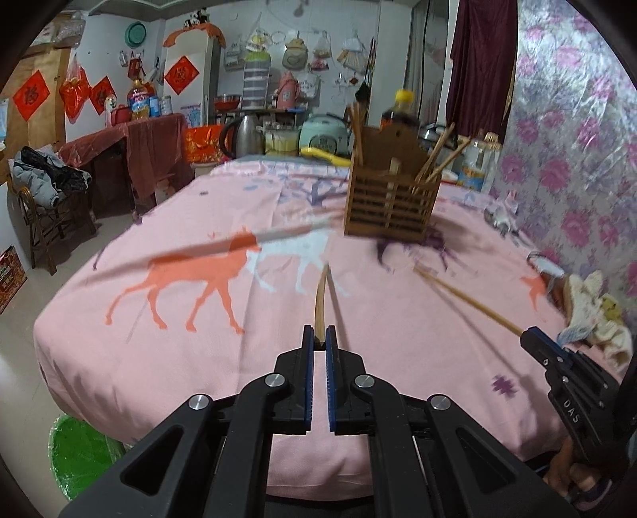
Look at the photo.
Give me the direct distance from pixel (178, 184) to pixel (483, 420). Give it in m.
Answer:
2.439 m or so.
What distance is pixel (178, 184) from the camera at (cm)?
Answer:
Pixel (178, 184) sits about 187.8 cm away.
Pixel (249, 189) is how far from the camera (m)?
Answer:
Looks like 0.544 m.
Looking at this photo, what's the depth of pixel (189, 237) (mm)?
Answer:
I'd estimate 347 mm.
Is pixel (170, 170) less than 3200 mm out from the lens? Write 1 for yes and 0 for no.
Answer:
1
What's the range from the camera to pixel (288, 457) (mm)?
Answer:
Estimated at 136 mm.
